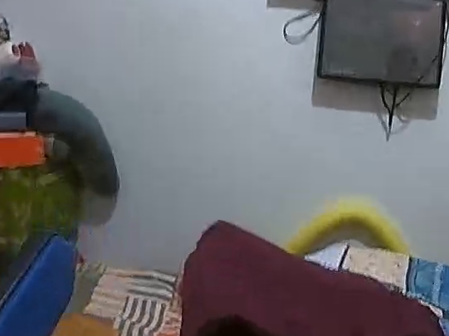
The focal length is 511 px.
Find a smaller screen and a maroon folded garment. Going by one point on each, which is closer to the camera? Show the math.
Smaller screen: at (382, 38), depth ≈ 159.1 cm
Maroon folded garment: at (301, 310), depth ≈ 47.6 cm
Depths: 47.6 < 159.1
Closer to the camera: maroon folded garment
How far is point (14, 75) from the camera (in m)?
1.529
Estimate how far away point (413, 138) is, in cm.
166.5
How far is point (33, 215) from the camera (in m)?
1.494
